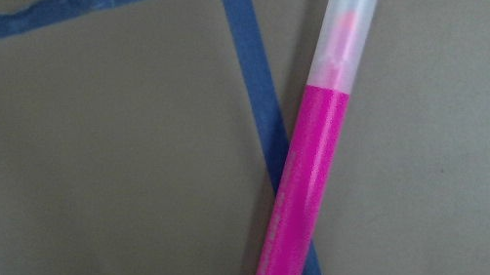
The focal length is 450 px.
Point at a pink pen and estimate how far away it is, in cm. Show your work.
Pixel: (351, 5)
Opposite edges: (286, 159), (328, 170)
Size in the image = √((328 - 286)² + (170 - 159)²) = 43 px
Actual size ≈ 1.5 cm
Depth = focal length · actual size / size in the image = 450 · 1.5 / 43 = 15.7 cm
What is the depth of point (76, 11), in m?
0.153
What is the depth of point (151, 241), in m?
0.169
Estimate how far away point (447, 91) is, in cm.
16.5
